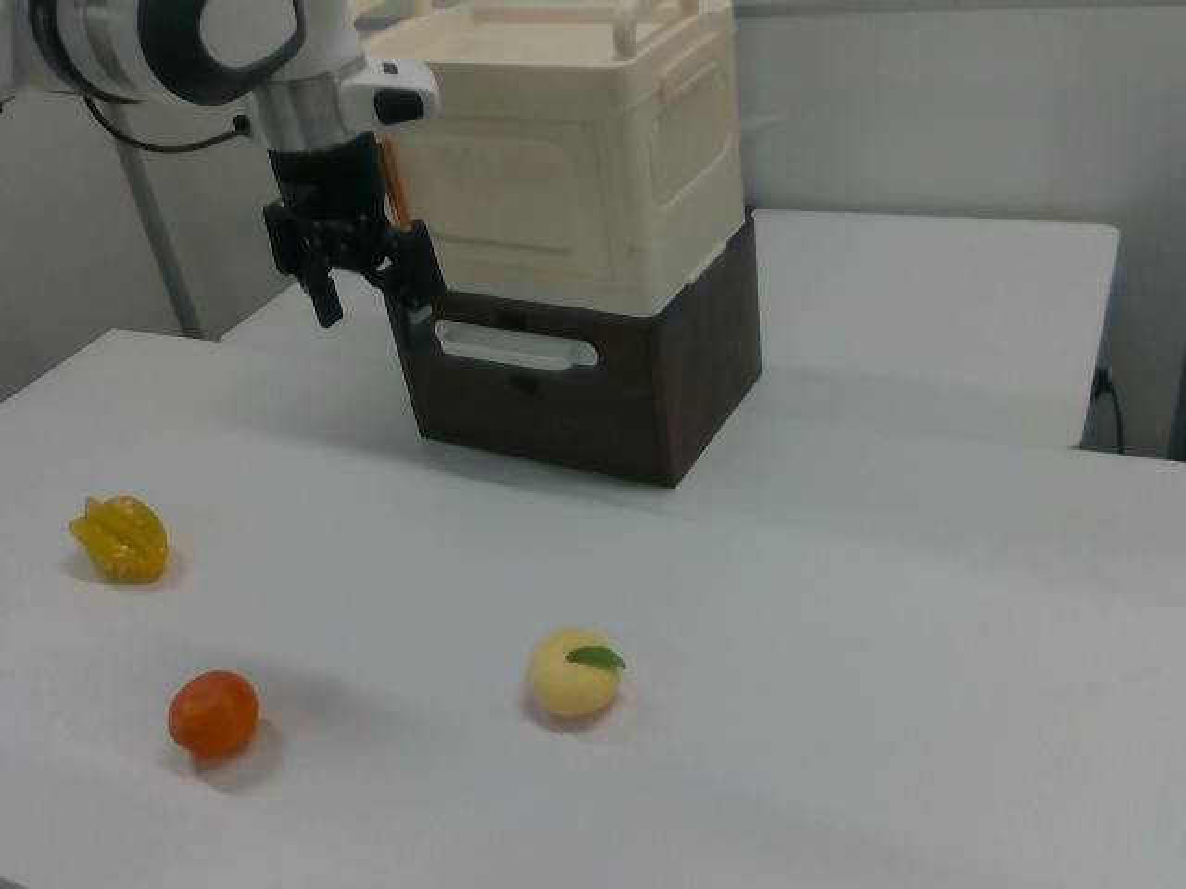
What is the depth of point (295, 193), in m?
0.785
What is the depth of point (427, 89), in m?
0.761
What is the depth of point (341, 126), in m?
0.754
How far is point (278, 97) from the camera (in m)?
0.734
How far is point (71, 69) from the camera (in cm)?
67.8
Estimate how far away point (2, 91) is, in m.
0.670
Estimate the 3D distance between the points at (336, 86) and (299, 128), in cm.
3.8
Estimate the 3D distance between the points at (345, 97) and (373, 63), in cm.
4.7
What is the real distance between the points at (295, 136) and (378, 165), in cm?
7.1
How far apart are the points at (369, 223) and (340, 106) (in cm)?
8.8
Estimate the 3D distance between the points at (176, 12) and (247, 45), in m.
0.044
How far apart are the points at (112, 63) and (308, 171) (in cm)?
14.9
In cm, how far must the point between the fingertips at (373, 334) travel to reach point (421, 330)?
5.9
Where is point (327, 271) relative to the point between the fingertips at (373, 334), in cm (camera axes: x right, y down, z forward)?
-3.7, -5.0, 0.0
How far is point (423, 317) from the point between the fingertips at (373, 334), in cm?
6.2
